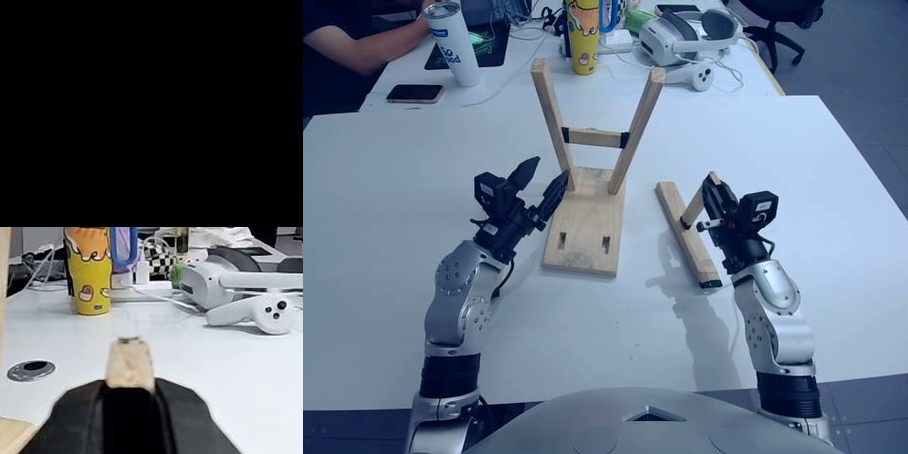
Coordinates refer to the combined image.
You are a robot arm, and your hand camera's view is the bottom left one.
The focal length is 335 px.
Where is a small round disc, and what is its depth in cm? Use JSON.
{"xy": [30, 371], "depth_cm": 36.8}
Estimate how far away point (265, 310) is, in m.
0.442
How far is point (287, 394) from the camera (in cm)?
30.3
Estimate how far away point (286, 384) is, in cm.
32.0
